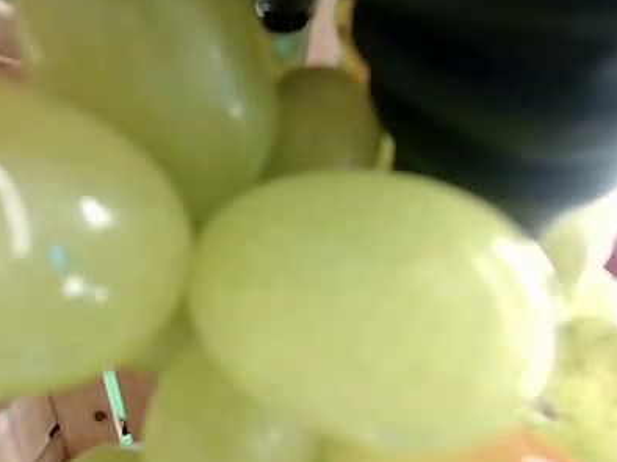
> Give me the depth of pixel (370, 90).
7.2cm
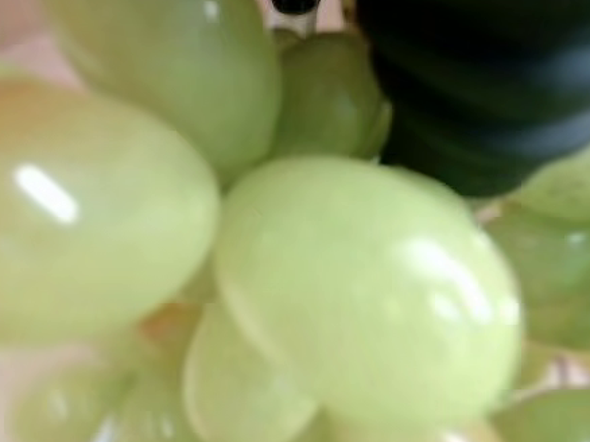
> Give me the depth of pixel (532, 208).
10.1cm
